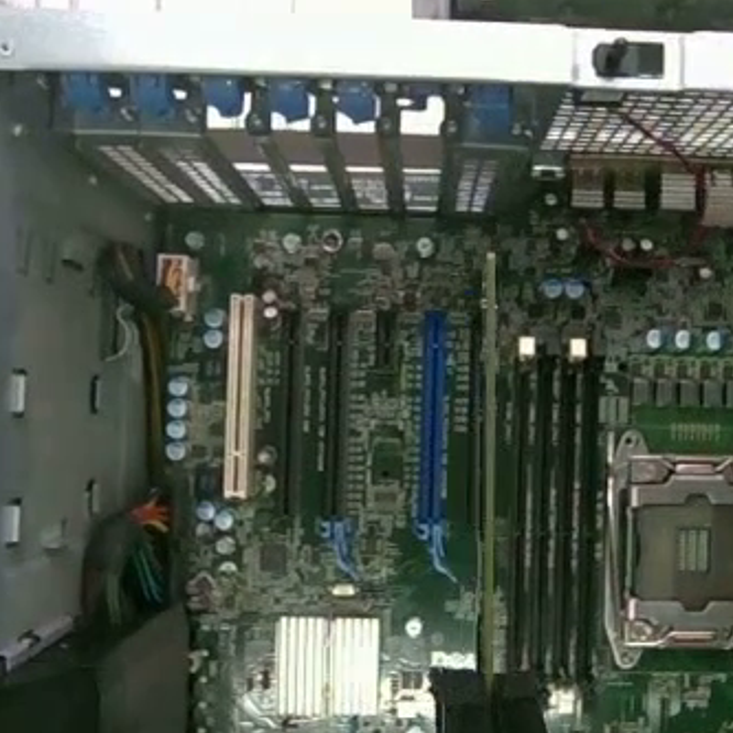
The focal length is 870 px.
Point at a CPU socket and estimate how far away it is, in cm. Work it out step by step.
Location: (694, 558)
Opposite edges: (696, 456), (696, 646)
Span in the image = 646 − 456 = 190 px
True span ≈ 8.2 cm
Depth = focal length × true span ÷ span in the image = 870 × 8.2 ÷ 190 = 37.5 cm
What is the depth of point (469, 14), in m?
0.35
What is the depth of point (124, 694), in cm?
28.0
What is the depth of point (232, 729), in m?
0.37
